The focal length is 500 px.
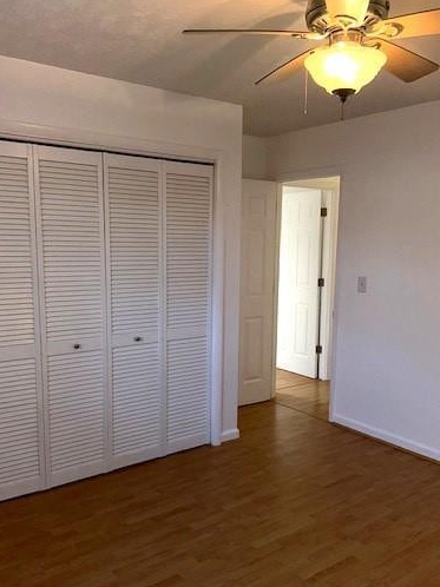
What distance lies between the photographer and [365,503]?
9.19ft

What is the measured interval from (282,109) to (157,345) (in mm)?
1846

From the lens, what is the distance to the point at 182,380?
3.48 meters

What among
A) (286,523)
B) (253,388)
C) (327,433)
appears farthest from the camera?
(253,388)

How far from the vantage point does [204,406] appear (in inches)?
142

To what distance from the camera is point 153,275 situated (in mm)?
3279

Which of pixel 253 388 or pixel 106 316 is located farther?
pixel 253 388

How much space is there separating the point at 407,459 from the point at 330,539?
3.97 ft

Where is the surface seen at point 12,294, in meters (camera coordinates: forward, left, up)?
(2.78, 1.13, -0.01)

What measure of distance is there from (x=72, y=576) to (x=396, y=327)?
2569 mm

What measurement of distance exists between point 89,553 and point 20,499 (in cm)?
74

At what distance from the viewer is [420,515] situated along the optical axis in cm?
267

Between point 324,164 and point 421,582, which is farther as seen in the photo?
point 324,164

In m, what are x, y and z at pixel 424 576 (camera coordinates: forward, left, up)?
(2.16, -0.90, -1.26)

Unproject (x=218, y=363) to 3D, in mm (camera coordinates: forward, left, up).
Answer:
(3579, 8, -502)

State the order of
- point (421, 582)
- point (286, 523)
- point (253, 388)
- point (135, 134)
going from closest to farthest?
point (421, 582), point (286, 523), point (135, 134), point (253, 388)

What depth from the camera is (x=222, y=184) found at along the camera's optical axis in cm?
350

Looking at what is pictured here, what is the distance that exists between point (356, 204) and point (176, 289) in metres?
1.54

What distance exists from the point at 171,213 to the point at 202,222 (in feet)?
0.81

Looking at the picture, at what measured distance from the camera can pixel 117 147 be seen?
3044mm

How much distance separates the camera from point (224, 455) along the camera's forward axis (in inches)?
137

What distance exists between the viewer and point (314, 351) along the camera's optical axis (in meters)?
5.45

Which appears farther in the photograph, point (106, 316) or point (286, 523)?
point (106, 316)
